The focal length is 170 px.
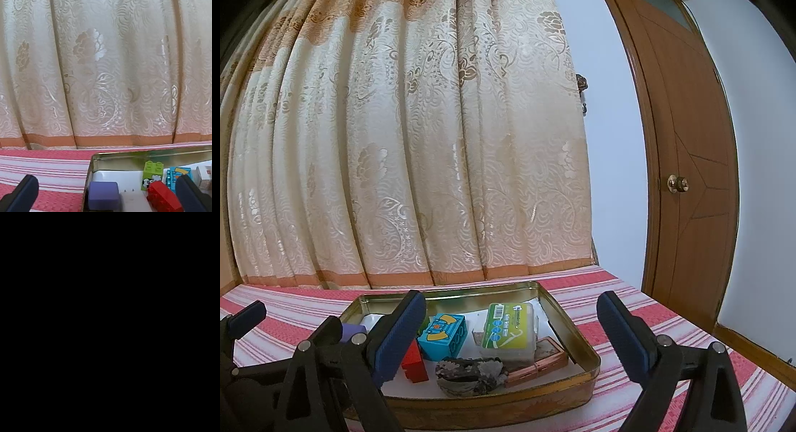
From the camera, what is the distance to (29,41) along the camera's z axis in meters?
0.367

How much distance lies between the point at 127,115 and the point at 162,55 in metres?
0.176

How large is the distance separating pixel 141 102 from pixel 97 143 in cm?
16.2

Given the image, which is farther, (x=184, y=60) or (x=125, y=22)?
(x=125, y=22)

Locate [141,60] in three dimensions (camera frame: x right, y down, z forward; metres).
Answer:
(0.087, -0.115, 0.397)

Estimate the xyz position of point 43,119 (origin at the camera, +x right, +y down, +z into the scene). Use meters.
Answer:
(-0.166, 0.032, 0.418)

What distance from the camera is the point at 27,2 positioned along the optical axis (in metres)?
0.340

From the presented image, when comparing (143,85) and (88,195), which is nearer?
(88,195)

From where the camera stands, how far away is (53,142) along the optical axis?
0.430 meters

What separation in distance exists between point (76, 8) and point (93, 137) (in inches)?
13.34

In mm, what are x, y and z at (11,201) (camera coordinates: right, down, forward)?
(-51, 48, 65)

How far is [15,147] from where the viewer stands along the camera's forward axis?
0.427 meters

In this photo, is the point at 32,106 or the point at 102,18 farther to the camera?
the point at 32,106

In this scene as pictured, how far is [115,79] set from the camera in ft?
1.283

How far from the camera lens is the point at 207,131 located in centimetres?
42.9

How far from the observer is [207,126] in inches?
16.67

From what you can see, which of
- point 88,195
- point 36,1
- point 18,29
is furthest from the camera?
point 18,29

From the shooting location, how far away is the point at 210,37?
35.5 centimetres

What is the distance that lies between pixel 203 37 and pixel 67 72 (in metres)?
0.371

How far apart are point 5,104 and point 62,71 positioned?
18.1 cm

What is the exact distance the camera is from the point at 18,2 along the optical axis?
0.381 metres

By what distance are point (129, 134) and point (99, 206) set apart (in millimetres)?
271

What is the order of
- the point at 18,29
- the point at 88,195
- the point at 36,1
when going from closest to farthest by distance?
the point at 88,195 → the point at 36,1 → the point at 18,29
